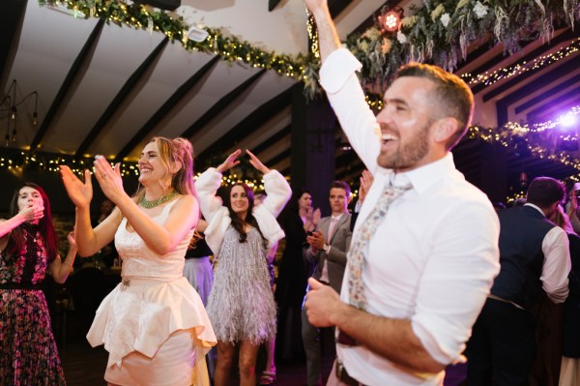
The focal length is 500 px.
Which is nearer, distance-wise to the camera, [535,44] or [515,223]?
[515,223]

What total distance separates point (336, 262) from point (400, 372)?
2463mm

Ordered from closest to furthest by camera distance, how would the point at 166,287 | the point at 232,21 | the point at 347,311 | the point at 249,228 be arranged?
the point at 347,311
the point at 166,287
the point at 249,228
the point at 232,21

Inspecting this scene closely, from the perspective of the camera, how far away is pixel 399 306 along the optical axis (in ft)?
3.67

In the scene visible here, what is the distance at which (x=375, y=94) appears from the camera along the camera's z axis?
7.53 metres

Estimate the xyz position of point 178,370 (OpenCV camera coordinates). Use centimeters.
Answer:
(-45, 72, 202)

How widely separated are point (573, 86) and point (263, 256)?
360 inches

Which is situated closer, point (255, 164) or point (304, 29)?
point (255, 164)

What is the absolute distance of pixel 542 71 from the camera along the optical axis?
30.9ft

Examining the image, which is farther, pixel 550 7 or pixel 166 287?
pixel 550 7

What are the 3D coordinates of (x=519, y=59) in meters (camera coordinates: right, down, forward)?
(3.80, -2.21, 8.27)

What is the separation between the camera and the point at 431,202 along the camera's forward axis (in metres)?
1.11

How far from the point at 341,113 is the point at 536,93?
10.2 metres

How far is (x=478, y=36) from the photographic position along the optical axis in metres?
4.80

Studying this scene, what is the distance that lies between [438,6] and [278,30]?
227cm

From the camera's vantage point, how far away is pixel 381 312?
1.14 metres

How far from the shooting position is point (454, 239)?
1.03m

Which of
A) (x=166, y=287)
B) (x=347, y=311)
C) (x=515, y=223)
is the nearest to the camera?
(x=347, y=311)

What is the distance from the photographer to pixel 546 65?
334 inches

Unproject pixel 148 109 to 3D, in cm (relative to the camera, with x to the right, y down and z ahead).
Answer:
(-204, -119, 717)

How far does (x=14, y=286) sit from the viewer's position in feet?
10.4

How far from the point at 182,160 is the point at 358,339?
1.43 m

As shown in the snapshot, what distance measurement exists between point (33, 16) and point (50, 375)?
3810mm
